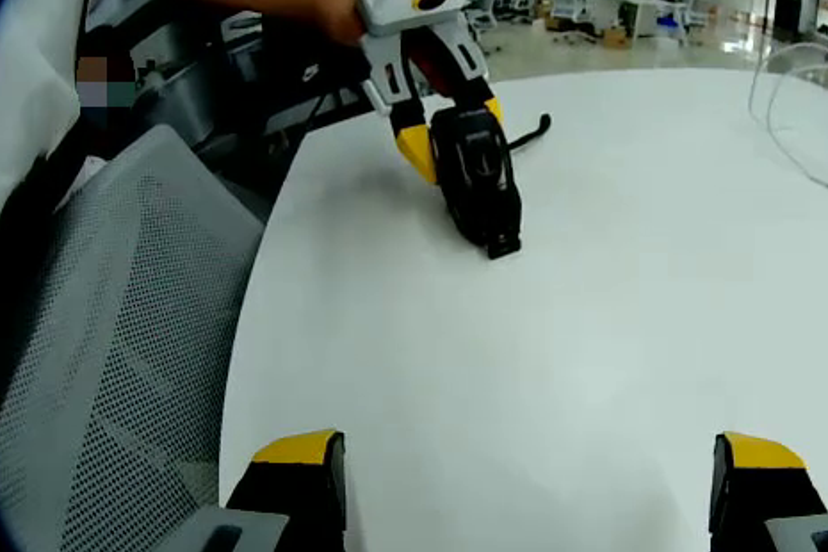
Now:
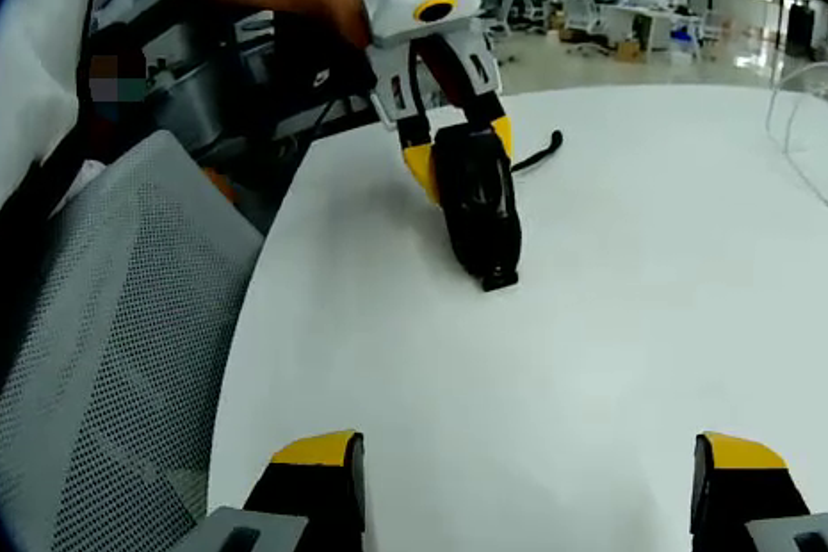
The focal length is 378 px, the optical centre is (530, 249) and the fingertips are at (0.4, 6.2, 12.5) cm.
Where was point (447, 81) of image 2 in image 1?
[434, 72]
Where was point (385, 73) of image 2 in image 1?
[379, 61]
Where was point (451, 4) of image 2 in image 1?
out of view
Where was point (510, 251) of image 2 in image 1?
[512, 220]
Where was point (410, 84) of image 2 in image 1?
[403, 71]
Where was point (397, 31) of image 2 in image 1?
[396, 19]
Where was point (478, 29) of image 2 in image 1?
[463, 21]
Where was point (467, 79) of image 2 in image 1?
[457, 66]
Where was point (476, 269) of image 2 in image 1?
[478, 239]
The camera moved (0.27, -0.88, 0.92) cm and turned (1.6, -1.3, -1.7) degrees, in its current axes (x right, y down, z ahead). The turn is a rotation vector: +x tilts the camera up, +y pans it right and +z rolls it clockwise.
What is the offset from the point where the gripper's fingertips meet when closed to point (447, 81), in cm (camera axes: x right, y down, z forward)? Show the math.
Same point in image 1: (434, 72)
Lens distortion: too large to triangulate
Depth by eye ≈ 27.5 cm
Right of the camera ≈ -6.6 cm
Down from the camera ≈ -13.5 cm
From the fingertips = (right, down, depth) - fingertips = (-6.6, -13.5, 27.5) - (0.4, 6.2, 12.5) = (-7.0, -19.7, 15.0) cm
Between the fingers? no
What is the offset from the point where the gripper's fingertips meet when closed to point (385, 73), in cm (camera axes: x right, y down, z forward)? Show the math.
Same point in image 1: (379, 61)
Lens distortion: too large to triangulate
Depth by eye ≈ 23.9 cm
Right of the camera ≈ -10.6 cm
Down from the camera ≈ -12.8 cm
From the fingertips = (right, down, depth) - fingertips = (-10.6, -12.8, 23.9) - (0.4, 6.2, 12.5) = (-11.0, -19.0, 11.4) cm
Between the fingers? no
